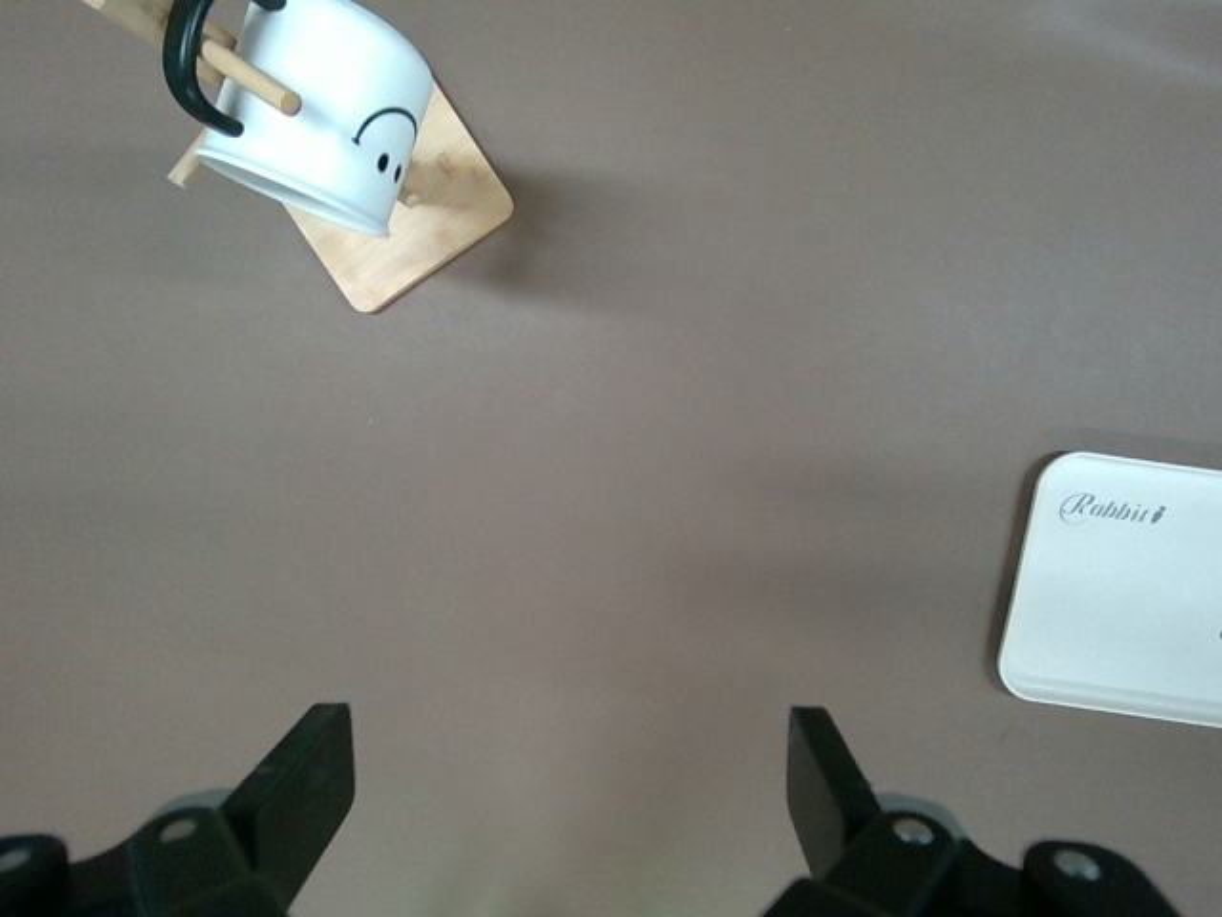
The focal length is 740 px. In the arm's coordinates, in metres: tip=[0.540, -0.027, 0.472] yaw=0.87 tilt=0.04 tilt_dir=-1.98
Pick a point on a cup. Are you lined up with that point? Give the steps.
Cup: at (316, 115)
Where the gripper would land: (625, 484)
Error right in the image ≈ -0.128 m
Error up in the image ≈ 0.205 m
Image right, in the arm's axes = (cos(yaw), sin(yaw)) = (cos(0.87), sin(0.87)) = (0.645, 0.764)
Image up, in the arm's axes = (-sin(yaw), cos(yaw)) = (-0.764, 0.645)
Move = error right × image right + error up × image up = -0.128 × (0.645, 0.764) + 0.205 × (-0.764, 0.645) = (-0.239, 0.034) m
Target = tip + move = (0.540, -0.027) + (-0.239, 0.034) = (0.301, 0.007) m
Distance to move = √((-0.239)² + 0.034²) = 0.241 m
Lined up (within 0.02 m)? 0.241 ≥ 0.02, so no
